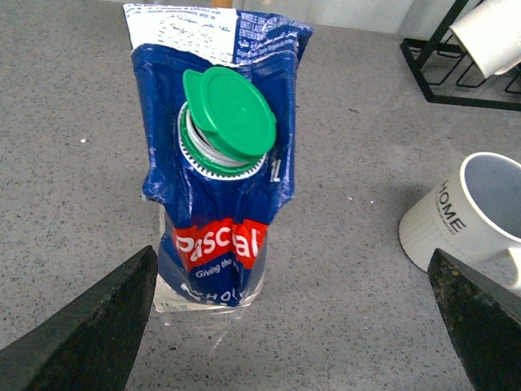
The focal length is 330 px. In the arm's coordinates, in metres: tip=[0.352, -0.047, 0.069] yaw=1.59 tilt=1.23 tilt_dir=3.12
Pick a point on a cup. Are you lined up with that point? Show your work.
Cup: pixel (489, 30)
Going straight down, the gripper lands at: (236, 379)
Offset right in the picture ≈ 0.256 m
Offset up in the picture ≈ 0.339 m
Picture right, in the arm's axes = (cos(yaw), sin(yaw)) = (cos(1.59), sin(1.59)) = (-0.019, 1.000)
Picture up, in the arm's axes = (-sin(yaw), cos(yaw)) = (-1.000, -0.019)
Move = offset right × picture right + offset up × picture up = 0.256 × (-0.019, 1.000) + 0.339 × (-1.000, -0.019) = (-0.344, 0.250) m
Target = tip + move = (0.352, -0.047) + (-0.344, 0.250) = (0.008, 0.203) m
Length of the move = √((-0.344)² + 0.250²) = 0.425 m
Lined up (within 0.02 m)? 0.425 ≥ 0.02, so no
